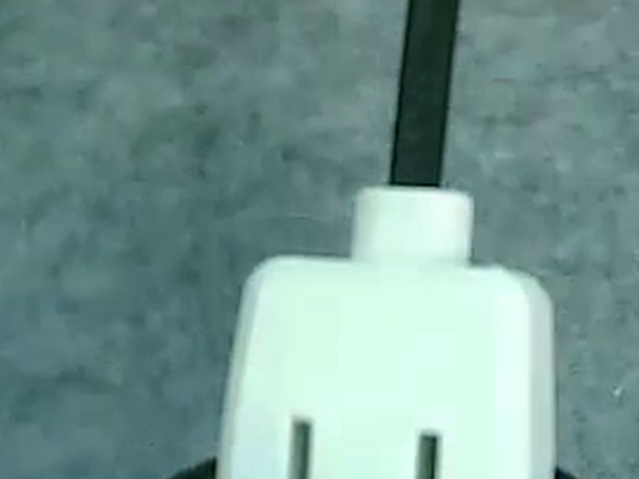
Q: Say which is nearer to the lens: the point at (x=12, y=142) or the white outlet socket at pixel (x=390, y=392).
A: The white outlet socket at pixel (x=390, y=392)
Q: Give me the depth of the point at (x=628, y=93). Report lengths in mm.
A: 168 millimetres
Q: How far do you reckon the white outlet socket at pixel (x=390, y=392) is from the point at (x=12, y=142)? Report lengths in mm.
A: 96 millimetres
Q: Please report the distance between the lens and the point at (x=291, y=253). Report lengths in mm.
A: 165 millimetres
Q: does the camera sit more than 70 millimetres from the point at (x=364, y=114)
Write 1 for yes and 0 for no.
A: 1
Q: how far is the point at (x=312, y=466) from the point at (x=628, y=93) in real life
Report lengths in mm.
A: 93 millimetres
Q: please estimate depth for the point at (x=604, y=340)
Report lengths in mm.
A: 155 millimetres
